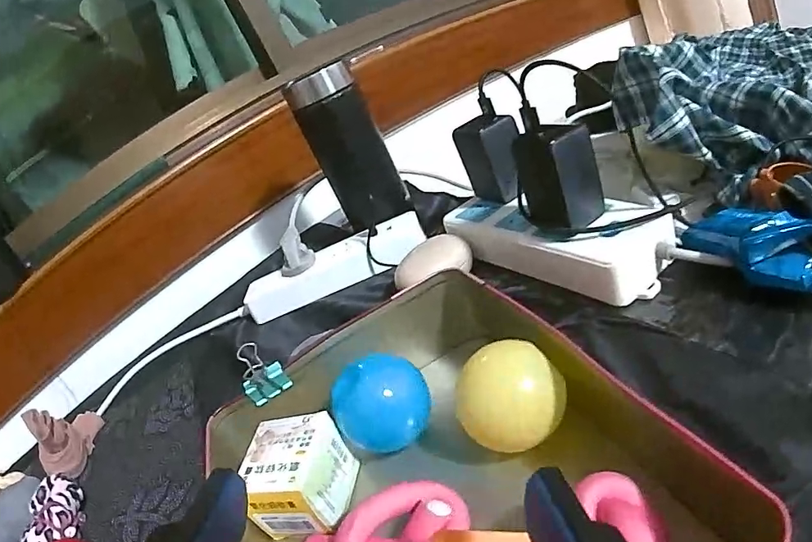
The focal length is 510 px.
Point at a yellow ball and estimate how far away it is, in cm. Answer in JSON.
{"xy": [510, 390], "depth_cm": 21.4}
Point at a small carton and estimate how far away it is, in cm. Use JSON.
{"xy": [301, 471], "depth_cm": 23.4}
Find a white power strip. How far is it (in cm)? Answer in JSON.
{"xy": [614, 268], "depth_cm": 27.7}
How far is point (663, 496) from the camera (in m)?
0.180
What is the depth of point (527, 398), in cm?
21.1
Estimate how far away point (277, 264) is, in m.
0.604
